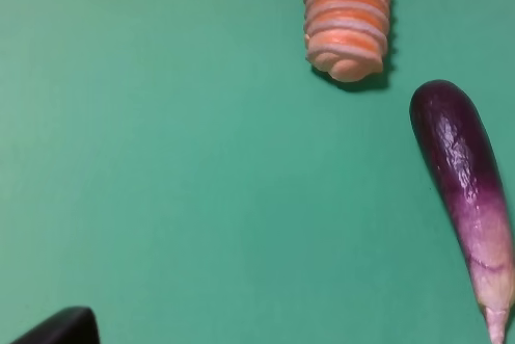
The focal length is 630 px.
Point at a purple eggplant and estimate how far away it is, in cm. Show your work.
Position in the image: (449, 129)
Edge pixels: (431, 81), (513, 304)
Size in the image = sqrt((513 - 431)**2 + (304 - 81)**2) = 238 px
True size ~ 12.5 cm
Depth = focal length * true size / size in the image = 630 * 12.5 / 238 = 33.1 cm
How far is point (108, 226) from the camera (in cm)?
34.4
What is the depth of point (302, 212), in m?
0.35
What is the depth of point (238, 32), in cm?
43.1
